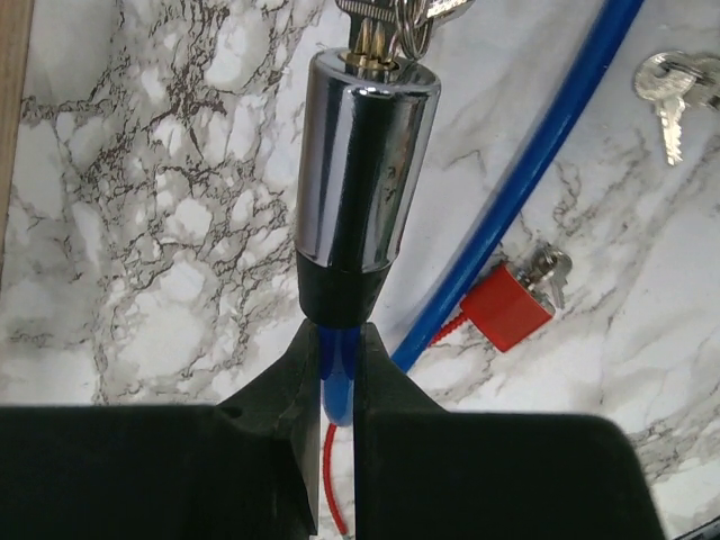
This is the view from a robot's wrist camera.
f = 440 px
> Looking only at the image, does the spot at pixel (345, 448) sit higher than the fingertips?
No.
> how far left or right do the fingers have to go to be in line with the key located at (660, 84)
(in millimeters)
Right 124 mm.
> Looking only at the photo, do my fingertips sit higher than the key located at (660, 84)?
No.
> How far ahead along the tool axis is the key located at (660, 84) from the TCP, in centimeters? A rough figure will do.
About 9 cm.
